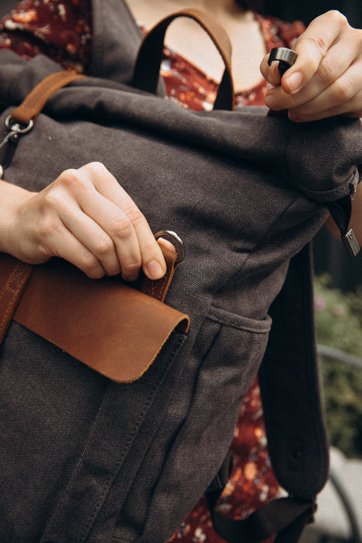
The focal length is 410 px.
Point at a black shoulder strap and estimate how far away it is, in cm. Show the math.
Location: (296, 387)
Edges: (291, 259), (298, 496)
Size in the image = √((298 - 291)² + (496 - 259)²) = 237 px
Real size ≈ 24.9 cm
Distance = focal length · real size / size in the image = 410 · 24.9 / 237 = 43.1 cm
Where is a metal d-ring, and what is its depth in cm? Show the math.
Location: (175, 240)
Edges: (164, 230), (184, 257)
Size in the image = √((184 - 164)² + (257 - 230)²) = 34 px
Real size ≈ 2.5 cm
Distance = focal length · real size / size in the image = 410 · 2.5 / 34 = 30.1 cm
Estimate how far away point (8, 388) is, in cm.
31.7
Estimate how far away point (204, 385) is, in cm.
32.0
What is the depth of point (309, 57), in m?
0.254
